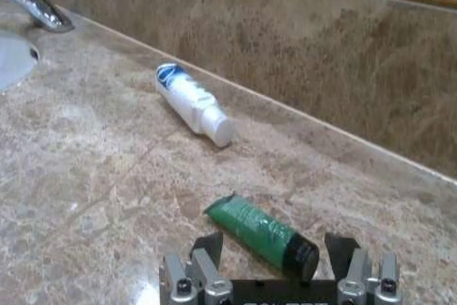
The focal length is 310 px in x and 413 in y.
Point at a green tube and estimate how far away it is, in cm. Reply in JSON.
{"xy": [292, 253], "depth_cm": 21.6}
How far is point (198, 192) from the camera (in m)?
0.296
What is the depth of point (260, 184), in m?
0.306
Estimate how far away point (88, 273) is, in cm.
23.0
